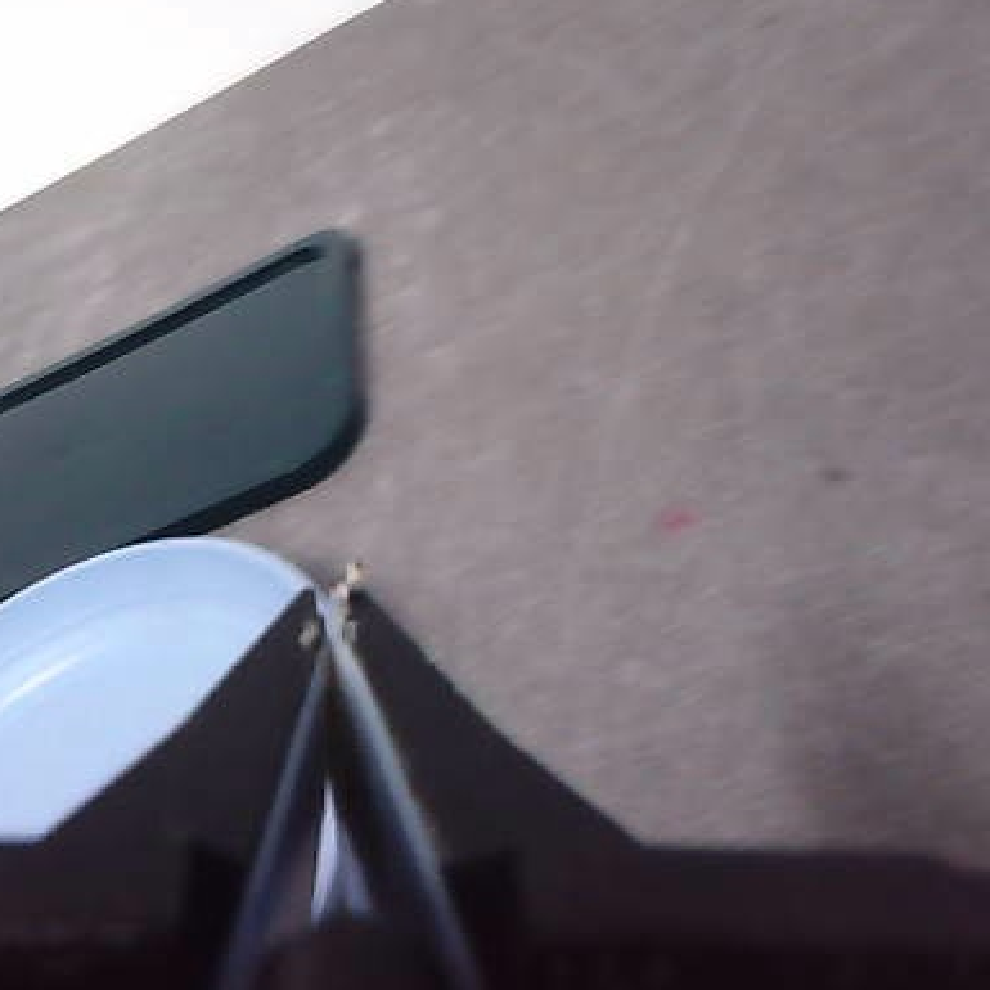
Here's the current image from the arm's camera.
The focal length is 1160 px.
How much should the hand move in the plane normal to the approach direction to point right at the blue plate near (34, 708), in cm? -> left: 9.4 cm / down: 15.2 cm
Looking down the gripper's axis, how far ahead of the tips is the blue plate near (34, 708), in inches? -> 7.9 in
